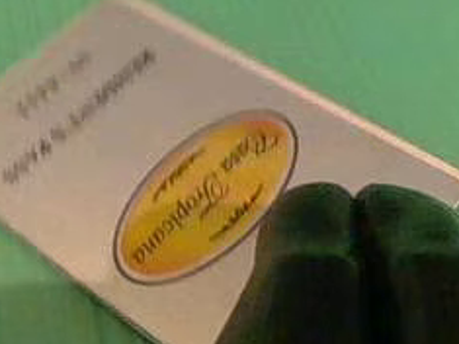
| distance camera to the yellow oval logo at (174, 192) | 13.0 cm. |
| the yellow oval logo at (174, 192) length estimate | 3.7 cm. |
